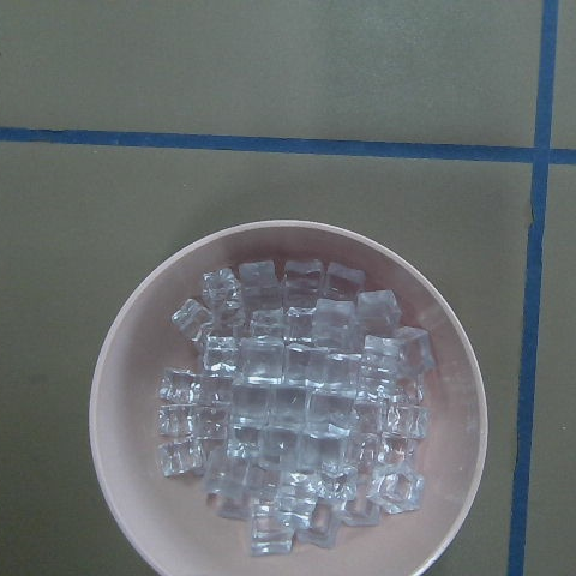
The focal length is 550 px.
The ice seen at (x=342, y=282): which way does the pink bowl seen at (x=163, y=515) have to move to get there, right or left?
right
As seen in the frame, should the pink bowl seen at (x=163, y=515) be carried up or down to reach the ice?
up
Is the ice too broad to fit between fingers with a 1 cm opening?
yes
